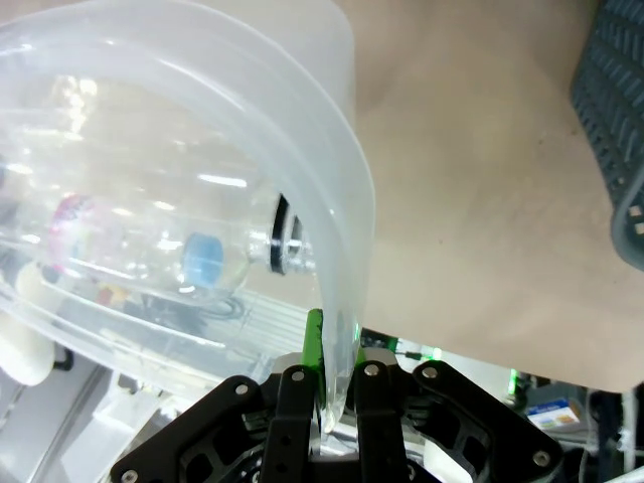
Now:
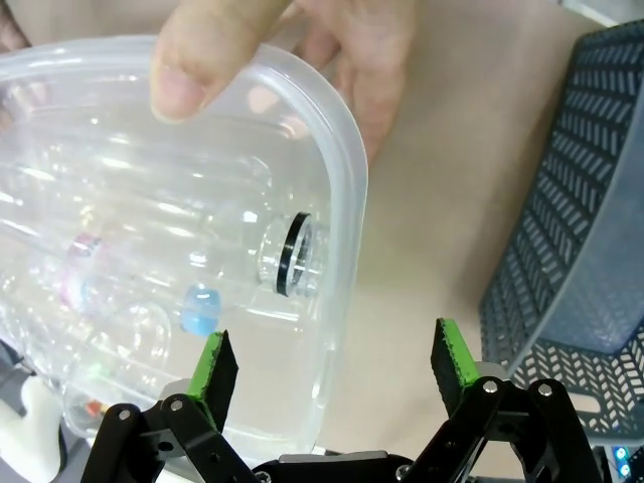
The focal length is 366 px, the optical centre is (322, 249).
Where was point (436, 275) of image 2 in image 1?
[507, 27]
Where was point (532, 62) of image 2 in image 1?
out of view
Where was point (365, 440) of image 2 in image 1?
[402, 310]
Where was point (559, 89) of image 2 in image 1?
out of view
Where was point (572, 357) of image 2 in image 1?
out of view
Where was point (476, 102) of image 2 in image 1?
out of view
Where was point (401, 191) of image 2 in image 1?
out of view
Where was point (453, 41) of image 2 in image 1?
out of view
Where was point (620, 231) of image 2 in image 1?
out of view
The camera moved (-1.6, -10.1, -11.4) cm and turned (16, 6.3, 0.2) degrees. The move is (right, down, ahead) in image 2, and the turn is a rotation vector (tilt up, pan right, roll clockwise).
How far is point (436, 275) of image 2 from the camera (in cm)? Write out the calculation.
Same point in image 1: (507, 27)
Lens distortion: too large to triangulate
Estimated depth ≈ 32.1 cm
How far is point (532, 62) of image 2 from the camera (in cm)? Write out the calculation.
Same point in image 1: out of view, so can't triangulate
Estimated depth ≈ 21.8 cm
